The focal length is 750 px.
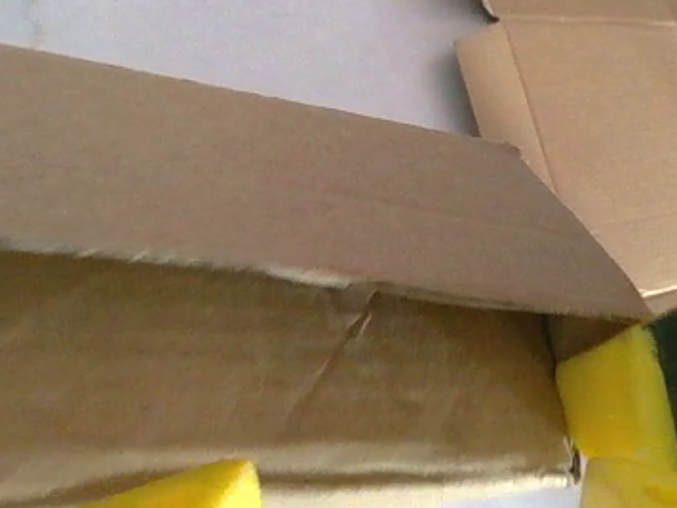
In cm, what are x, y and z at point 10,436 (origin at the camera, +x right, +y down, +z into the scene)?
(-3.8, 2.1, 9.1)

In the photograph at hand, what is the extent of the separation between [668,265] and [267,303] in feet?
1.04

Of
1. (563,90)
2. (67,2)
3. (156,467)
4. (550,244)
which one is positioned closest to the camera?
(156,467)

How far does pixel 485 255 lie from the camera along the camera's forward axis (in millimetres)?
110

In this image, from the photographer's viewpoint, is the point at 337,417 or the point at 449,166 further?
the point at 449,166

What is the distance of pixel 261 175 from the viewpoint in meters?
0.10

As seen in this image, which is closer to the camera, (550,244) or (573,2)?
(550,244)

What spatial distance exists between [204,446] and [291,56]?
245 mm

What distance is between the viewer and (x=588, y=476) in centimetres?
8.8

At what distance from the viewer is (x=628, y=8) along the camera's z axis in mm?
418

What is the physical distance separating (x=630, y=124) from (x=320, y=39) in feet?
0.58

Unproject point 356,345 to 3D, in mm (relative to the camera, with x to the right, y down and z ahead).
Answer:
(3, 14, 114)

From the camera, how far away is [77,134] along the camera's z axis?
9.6 centimetres

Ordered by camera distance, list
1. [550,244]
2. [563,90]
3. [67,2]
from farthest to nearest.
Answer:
[563,90] → [67,2] → [550,244]

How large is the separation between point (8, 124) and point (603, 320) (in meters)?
0.09

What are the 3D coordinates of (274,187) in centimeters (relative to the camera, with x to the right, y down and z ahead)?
(-0.8, -0.9, 10.2)

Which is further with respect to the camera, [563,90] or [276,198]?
[563,90]

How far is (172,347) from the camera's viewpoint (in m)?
0.10

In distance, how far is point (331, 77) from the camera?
1.063ft

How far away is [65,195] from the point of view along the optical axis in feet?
0.28

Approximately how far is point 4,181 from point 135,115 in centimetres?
2.6

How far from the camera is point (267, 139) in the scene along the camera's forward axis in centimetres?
11.4
